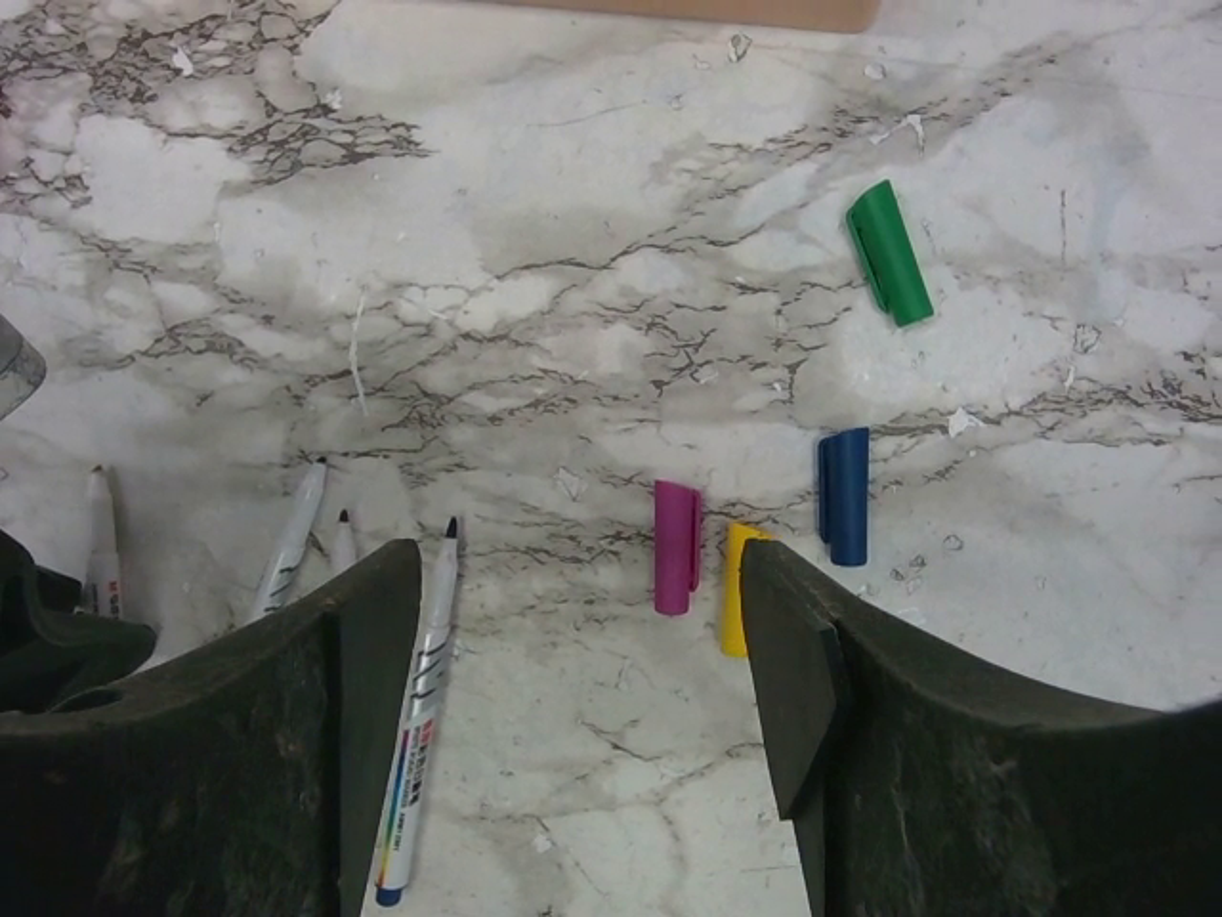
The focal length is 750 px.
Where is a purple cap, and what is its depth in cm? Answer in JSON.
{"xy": [674, 547], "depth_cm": 23.2}
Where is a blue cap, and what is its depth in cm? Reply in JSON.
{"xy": [844, 499], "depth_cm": 22.4}
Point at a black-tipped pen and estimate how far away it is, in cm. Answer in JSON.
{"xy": [421, 719], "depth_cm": 24.8}
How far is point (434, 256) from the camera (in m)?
0.244
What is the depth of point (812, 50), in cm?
22.6
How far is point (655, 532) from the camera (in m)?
0.236
